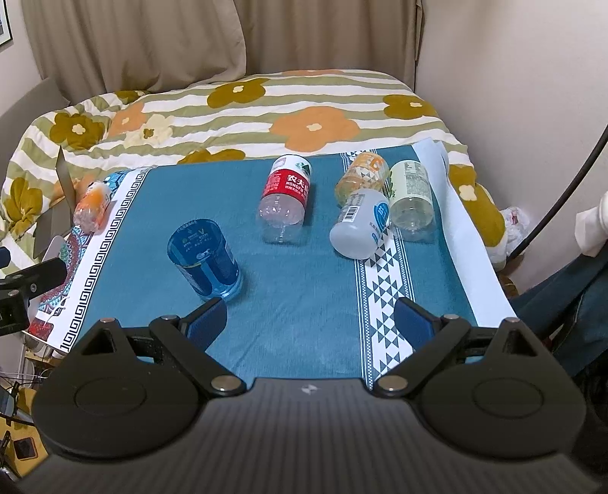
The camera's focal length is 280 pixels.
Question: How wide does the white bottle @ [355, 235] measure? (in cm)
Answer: About 5.5 cm across.

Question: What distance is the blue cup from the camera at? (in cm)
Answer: That's 32.0 cm.

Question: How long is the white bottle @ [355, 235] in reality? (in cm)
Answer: About 9.1 cm.

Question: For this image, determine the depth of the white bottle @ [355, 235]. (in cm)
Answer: It's 32.0 cm away.

